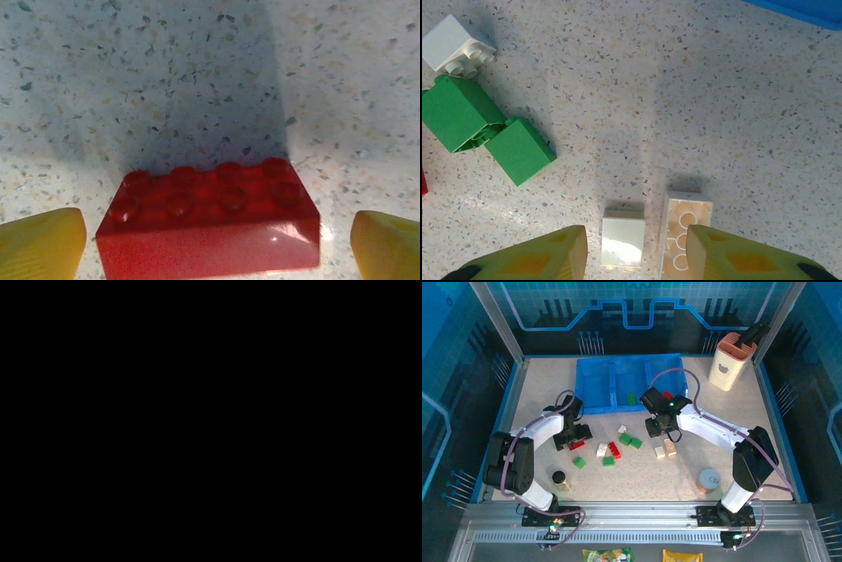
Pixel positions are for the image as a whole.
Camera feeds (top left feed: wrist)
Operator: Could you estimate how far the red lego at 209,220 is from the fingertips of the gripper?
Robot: Measured at the fingertips, my distance to the red lego at 209,220 is 1.1cm.
